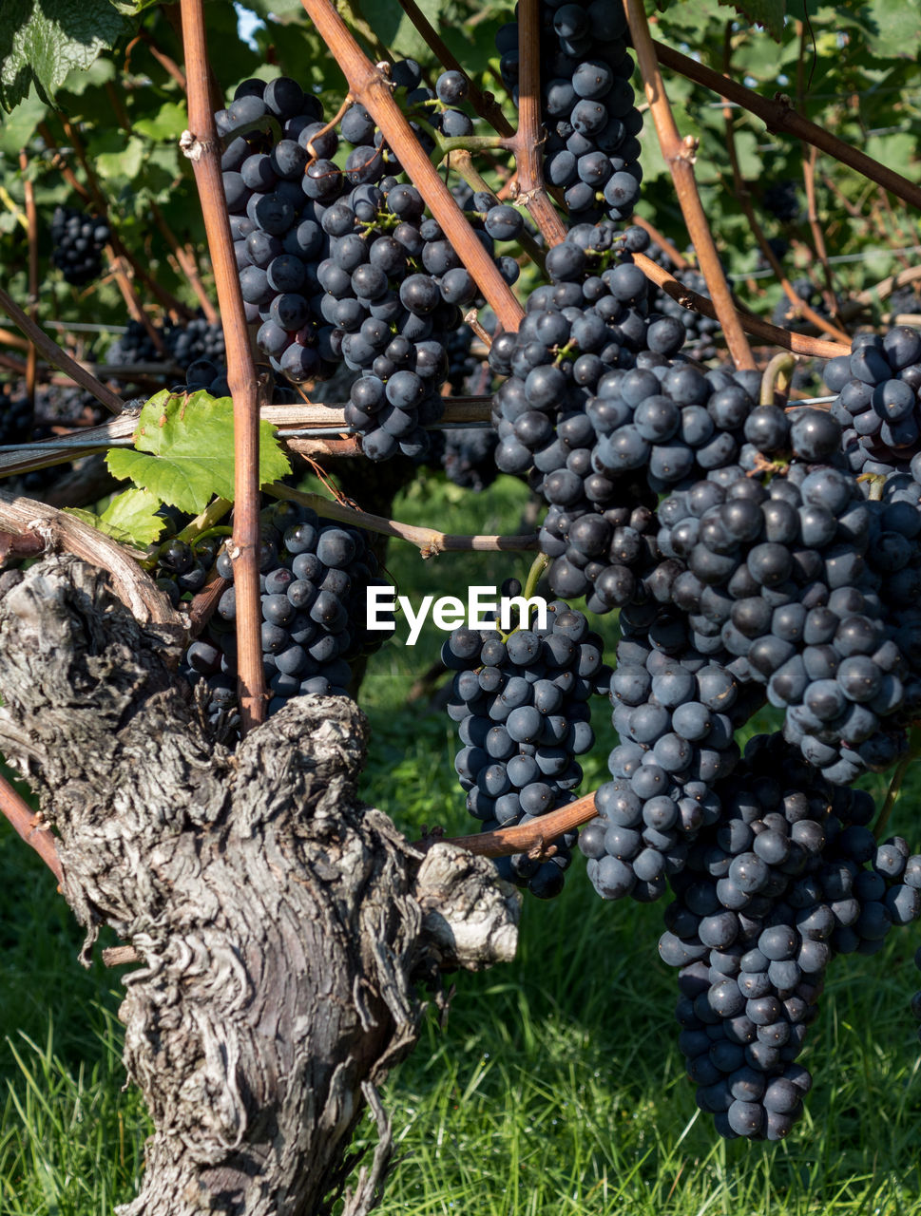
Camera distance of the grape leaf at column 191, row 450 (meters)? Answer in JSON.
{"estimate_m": 0.731}
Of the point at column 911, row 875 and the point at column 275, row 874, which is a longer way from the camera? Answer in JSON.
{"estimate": "point at column 911, row 875"}
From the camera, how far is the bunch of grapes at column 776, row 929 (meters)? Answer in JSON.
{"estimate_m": 0.698}
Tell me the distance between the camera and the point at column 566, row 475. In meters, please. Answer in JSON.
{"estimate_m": 0.612}
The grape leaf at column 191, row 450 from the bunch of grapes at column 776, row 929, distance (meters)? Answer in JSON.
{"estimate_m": 0.315}
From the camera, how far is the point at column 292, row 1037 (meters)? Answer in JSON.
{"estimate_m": 0.599}
